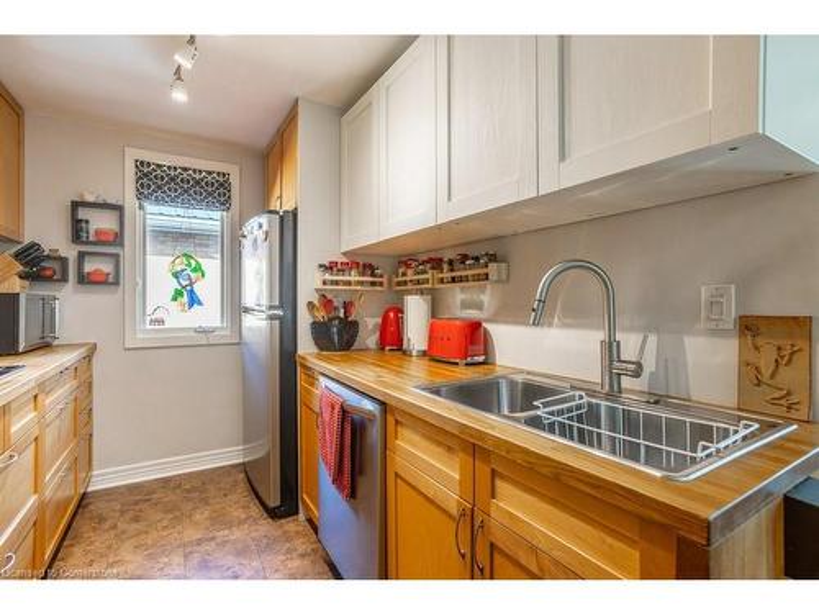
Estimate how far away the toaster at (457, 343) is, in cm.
175.5
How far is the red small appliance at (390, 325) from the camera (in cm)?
227.1
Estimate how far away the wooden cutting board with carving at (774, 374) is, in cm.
97.0
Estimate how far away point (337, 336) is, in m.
2.193
